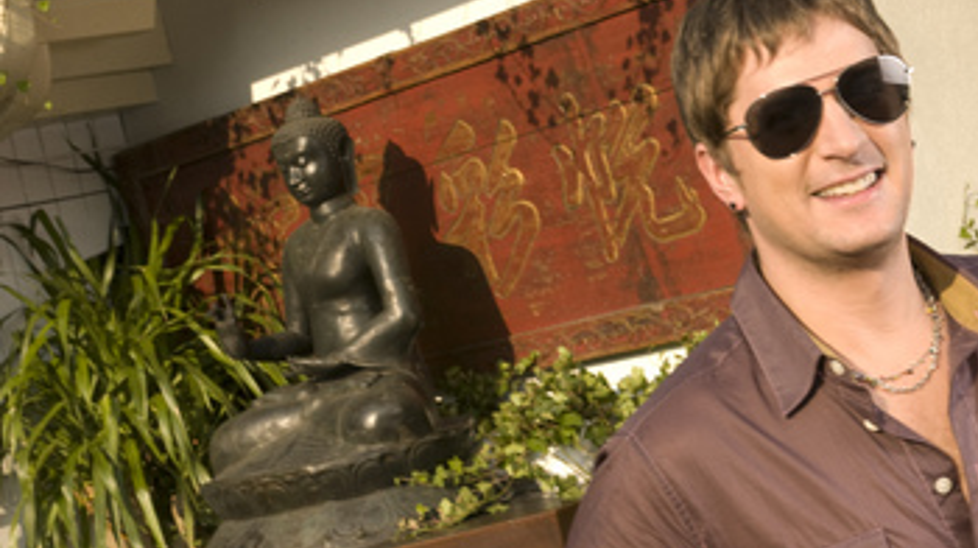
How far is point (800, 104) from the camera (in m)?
1.750
